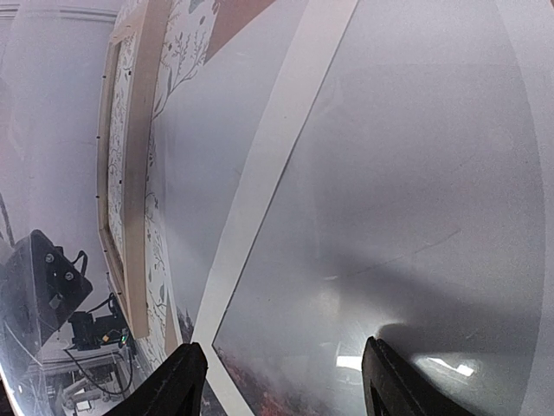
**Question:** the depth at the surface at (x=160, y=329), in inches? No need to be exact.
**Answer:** 13

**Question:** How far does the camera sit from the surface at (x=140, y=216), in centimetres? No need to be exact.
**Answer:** 32

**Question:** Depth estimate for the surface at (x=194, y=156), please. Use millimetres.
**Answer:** 198

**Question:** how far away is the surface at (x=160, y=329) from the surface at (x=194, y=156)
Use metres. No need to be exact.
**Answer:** 0.24

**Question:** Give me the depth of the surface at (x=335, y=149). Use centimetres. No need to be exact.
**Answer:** 11

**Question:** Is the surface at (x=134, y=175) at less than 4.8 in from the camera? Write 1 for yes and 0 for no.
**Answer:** 0

